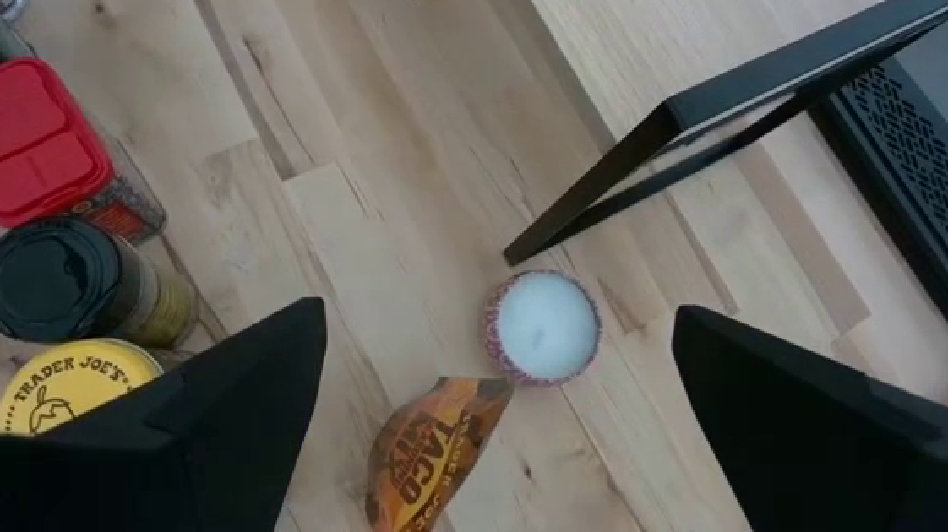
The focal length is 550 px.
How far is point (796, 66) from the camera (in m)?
0.172
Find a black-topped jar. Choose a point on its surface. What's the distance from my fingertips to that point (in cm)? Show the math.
Where the fingertips would meet: at (505, 324), depth ≈ 10.9 cm
Black-topped jar: at (68, 286), depth ≈ 18.3 cm
Forward = object depth - fingertip depth = 18.3 - 10.9 = 7.4 cm
Right of the fingertips ≈ -14.0 cm
Down from the fingertips ≈ 0.0 cm
Total distance = √(forward² + right² + down²) = √(7.4² + (-14.0)² + 0.0²) = 15.8 cm
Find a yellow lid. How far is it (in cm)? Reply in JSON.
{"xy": [87, 372], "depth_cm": 17.5}
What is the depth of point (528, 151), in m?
0.348
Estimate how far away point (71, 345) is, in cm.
17.7
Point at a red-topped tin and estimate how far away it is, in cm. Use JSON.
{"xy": [41, 168], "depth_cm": 21.4}
